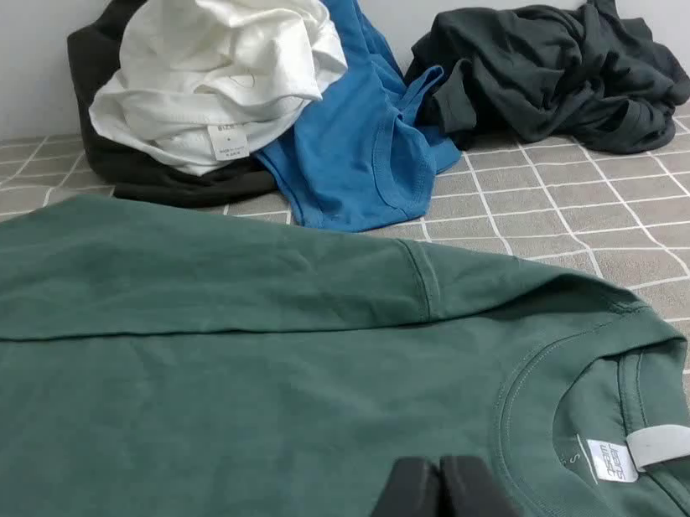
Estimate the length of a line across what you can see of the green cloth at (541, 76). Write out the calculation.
Actual size ~ 25.6 cm
Endpoints: (406, 76), (687, 76)
Size in the image = 687 - 406 = 281 px
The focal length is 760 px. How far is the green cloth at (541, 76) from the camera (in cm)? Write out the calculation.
Distance = focal length * actual size / size in the image = 760 * 25.6 / 281 = 69.2 cm
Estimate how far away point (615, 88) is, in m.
0.672
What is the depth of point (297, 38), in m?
0.578
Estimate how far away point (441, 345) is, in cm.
41.4
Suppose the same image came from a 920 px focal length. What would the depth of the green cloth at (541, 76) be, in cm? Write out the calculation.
Distance = focal length * actual size / size in the image = 920 * 25.6 / 281 = 83.8 cm
